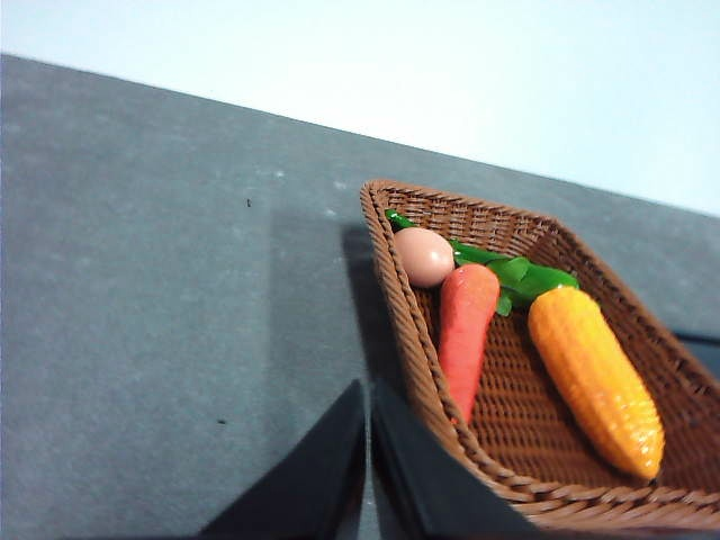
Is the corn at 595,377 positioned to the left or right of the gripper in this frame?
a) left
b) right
b
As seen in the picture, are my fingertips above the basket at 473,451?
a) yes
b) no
a
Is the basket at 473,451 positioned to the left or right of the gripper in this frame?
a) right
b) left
a
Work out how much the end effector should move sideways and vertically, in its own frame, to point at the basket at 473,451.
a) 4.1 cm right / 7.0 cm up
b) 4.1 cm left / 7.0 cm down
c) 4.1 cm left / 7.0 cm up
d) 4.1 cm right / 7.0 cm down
d
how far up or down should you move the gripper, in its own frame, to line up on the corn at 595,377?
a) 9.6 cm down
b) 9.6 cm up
a
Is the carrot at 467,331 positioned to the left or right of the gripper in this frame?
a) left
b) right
b
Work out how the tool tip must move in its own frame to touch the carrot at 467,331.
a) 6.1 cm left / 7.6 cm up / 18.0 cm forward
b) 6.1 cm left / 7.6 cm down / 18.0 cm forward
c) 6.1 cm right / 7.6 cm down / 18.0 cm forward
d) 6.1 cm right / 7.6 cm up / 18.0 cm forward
c
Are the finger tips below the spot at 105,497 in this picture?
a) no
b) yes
a
